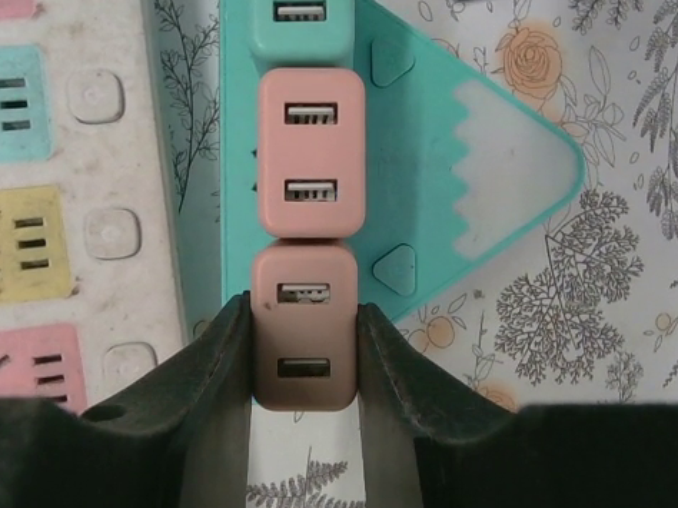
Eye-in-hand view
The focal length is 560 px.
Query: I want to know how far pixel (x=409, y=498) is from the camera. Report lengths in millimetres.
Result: 59 millimetres
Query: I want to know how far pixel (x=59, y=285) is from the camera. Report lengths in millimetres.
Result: 167 millimetres
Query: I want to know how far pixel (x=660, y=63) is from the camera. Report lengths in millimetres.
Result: 243 millimetres
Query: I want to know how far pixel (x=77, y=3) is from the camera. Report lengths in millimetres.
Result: 164 millimetres
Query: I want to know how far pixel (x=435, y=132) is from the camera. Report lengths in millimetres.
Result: 176 millimetres
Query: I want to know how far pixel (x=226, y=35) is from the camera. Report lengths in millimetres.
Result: 170 millimetres
